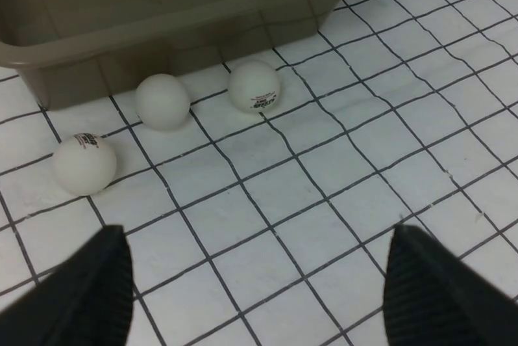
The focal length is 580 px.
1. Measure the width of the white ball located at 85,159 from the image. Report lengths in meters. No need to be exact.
0.04 meters
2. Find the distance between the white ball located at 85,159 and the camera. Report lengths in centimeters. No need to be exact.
36 centimeters
